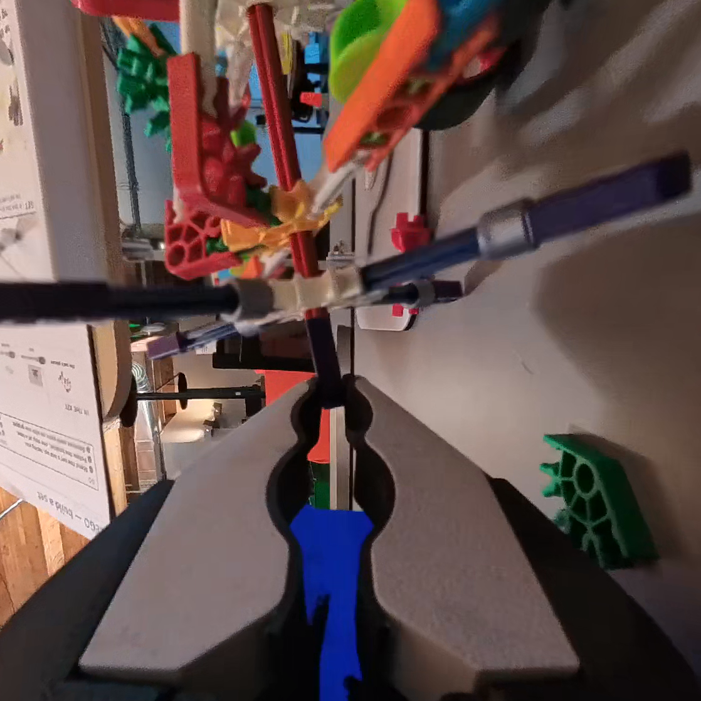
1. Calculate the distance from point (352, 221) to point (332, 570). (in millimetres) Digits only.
310
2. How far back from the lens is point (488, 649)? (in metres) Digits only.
0.060
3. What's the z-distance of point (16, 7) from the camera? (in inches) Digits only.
9.4
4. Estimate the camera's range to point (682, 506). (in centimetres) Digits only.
9.0
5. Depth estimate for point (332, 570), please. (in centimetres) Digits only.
23.0
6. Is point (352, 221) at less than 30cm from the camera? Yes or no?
no
